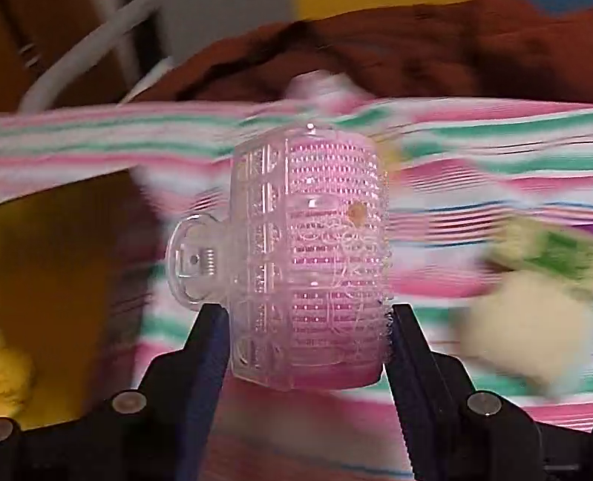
the point at (229, 146) camera range: 42.1 centimetres
further back: the point at (140, 356) or the point at (246, 117): the point at (246, 117)
the point at (398, 201) vs the point at (291, 95) closest: the point at (398, 201)
